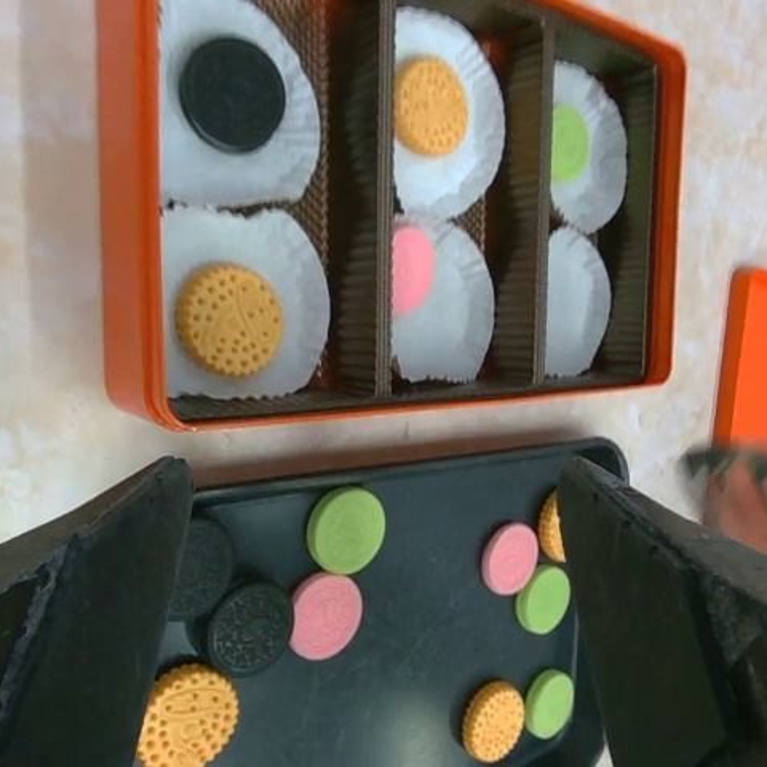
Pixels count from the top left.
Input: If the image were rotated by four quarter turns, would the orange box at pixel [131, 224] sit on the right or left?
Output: Left
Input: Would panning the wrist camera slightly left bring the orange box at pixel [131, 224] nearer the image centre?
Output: Yes
